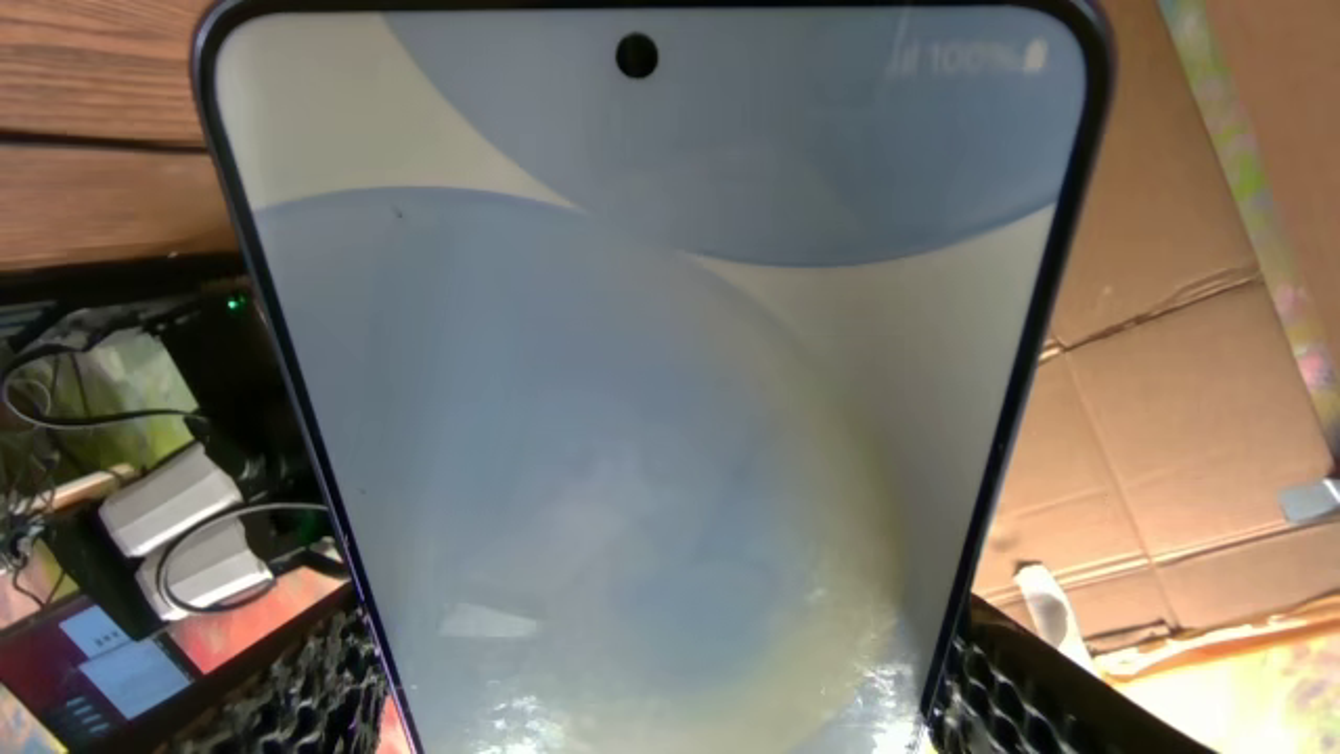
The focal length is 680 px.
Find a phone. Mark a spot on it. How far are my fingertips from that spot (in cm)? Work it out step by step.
Where the fingertips would meet: at (665, 619), depth ≈ 9.5 cm
Phone: at (658, 233), depth ≈ 6.3 cm
Ahead = object depth - fingertip depth = 6.3 - 9.5 = -3.2 cm
Right of the fingertips ≈ 0.0 cm
Down from the fingertips ≈ -4.7 cm
Total distance = sqrt(ahead^2 + right^2 + down^2) = sqrt((-3.2)^2 + 0.0^2 + (-4.7)^2) = 5.7 cm
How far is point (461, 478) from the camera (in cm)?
7.6
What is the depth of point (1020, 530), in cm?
91.0
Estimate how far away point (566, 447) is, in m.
0.07
